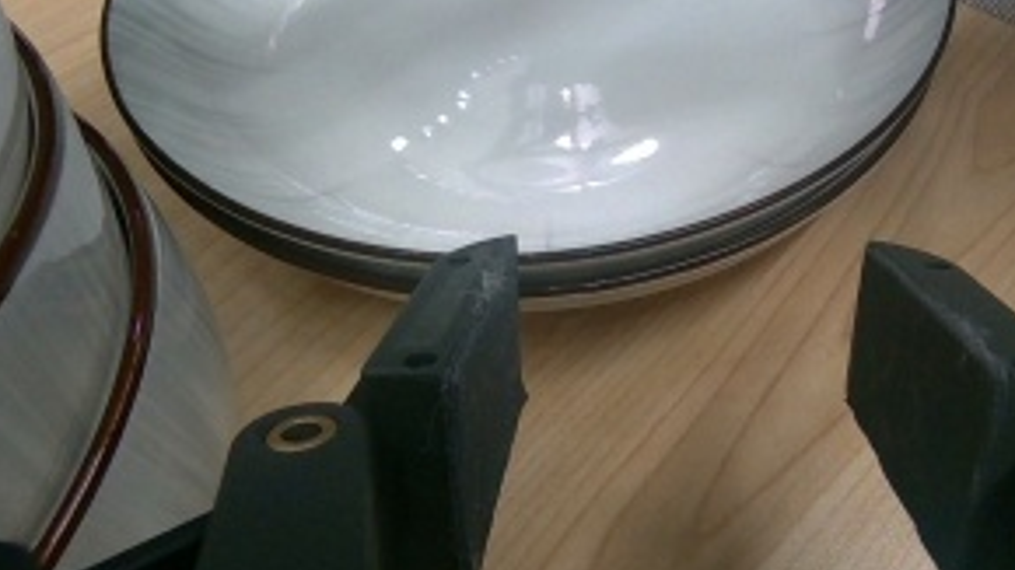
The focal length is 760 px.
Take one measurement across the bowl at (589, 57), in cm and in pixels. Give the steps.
Actual size ≈ 15.3 cm
Opposite edges: (110, 76), (929, 76)
Size in pixels = 929 - 110 = 819 px
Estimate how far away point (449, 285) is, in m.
0.088
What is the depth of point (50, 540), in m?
0.070
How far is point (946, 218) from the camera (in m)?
0.169
